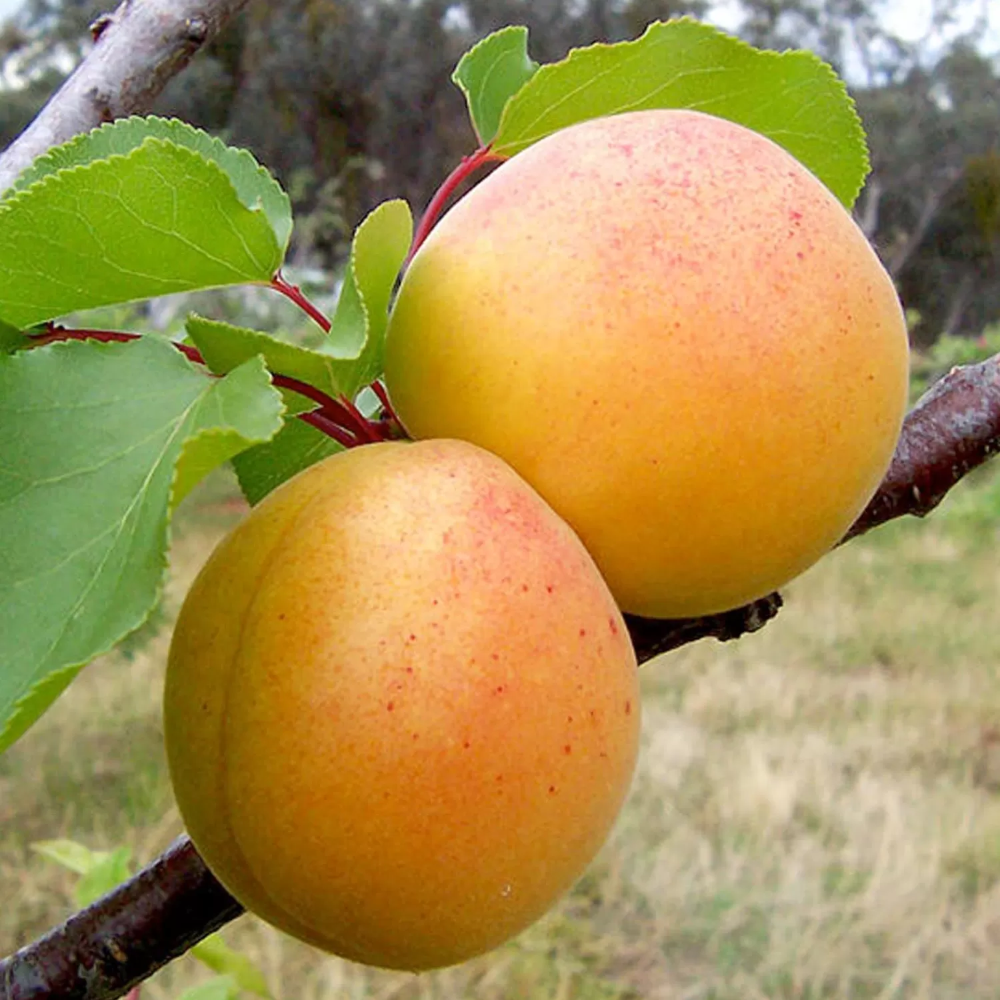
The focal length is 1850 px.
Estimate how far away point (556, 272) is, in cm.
18.4
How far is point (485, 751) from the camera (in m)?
0.175
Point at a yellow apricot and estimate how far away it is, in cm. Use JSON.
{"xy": [400, 705], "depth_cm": 17.3}
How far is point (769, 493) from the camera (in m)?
0.186
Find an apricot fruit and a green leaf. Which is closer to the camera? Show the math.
Apricot fruit: pixel (662, 350), depth ≈ 18.2 cm
Green leaf: pixel (700, 87), depth ≈ 21.0 cm
Compare the depths: 18.2 < 21.0
Closer to the camera: apricot fruit
